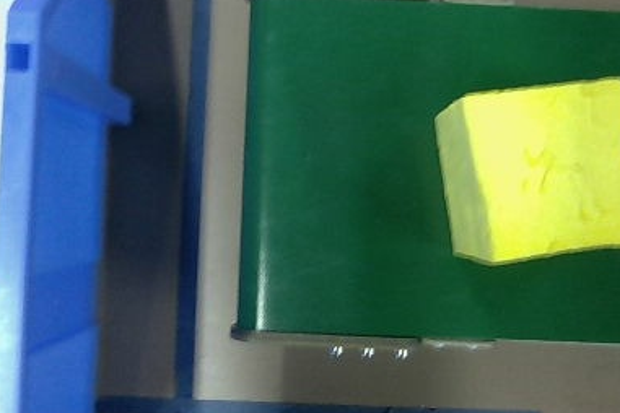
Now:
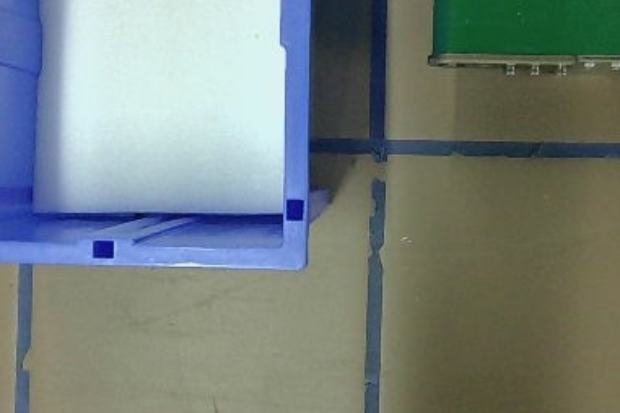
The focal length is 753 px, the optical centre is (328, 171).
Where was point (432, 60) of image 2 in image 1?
[235, 335]
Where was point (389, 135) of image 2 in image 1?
[199, 394]
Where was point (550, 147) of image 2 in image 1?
[401, 412]
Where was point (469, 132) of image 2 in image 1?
[300, 392]
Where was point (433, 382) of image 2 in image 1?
out of view
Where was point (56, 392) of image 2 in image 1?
out of view
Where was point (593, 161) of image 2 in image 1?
out of view
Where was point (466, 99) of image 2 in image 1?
[297, 350]
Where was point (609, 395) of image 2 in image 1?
out of view
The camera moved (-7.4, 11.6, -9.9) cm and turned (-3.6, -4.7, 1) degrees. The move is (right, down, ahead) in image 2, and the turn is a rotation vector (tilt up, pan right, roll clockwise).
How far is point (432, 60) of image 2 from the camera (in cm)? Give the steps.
Same point in image 1: (235, 335)
Lens distortion: small
Corrected for the turn = (235, 335) rotated by (3.6, 4.7, -1) degrees = (300, 286)
Parallax in y = 286 − 60 = 226 px
Pixels from centre = 286 − 171 = 115 px
Depth = (focal length × move down − pixels from centre × move ahead) / parallax = (753 × 11.6 − 115 × (-9.9)) / 226 = (8734.8 − (-1138.5)) / 226 = 9873.3 / 226 = 43.7 cm
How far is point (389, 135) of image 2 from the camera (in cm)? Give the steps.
Same point in image 1: (199, 394)
Lens distortion: small
Corrected for the turn = (199, 394) rotated by (3.6, 4.7, -1) degrees = (267, 343)
Parallax in y = 343 − 135 = 208 px
Pixels from centre = 343 − 171 = 172 px
Depth = (focal length × move down − pixels from centre × move ahead) / parallax = (753 × 11.6 − 172 × (-9.9)) / 208 = (8734.8 − (-1702.8)) / 208 = 10437.6 / 208 = 50.2 cm
